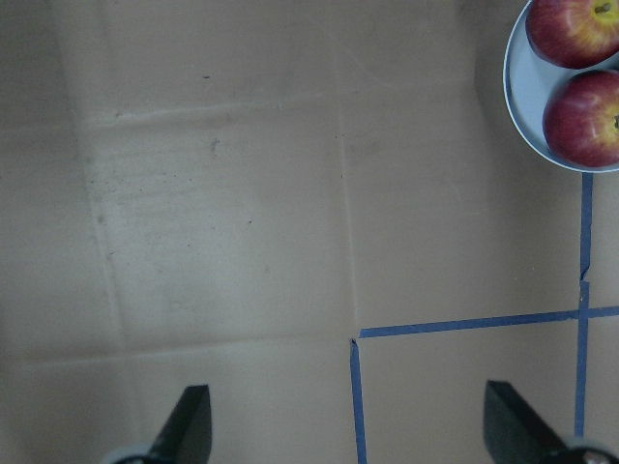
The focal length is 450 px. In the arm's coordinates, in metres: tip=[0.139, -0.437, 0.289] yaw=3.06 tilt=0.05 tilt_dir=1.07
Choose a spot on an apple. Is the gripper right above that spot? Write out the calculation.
Apple: at (581, 113)
Going straight down, the gripper lands at: (331, 248)
Gap right in the picture ≈ 0.199 m
Gap up in the picture ≈ 0.118 m
Picture right, in the arm's axes = (cos(yaw), sin(yaw)) = (cos(3.06), sin(3.06)) = (-0.997, 0.082)
Picture up, in the arm's axes = (-sin(yaw), cos(yaw)) = (-0.082, -0.997)
Move = gap right × picture right + gap up × picture up = 0.199 × (-0.997, 0.082) + 0.118 × (-0.082, -0.997) = (-0.208, -0.101) m
Goal = tip + move = (0.139, -0.437) + (-0.208, -0.101) = (-0.069, -0.538) m
Distance to move = √((-0.208)² + (-0.101)²) = 0.231 m
Lined up (within 0.02 m)? 0.231 ≥ 0.02, so no
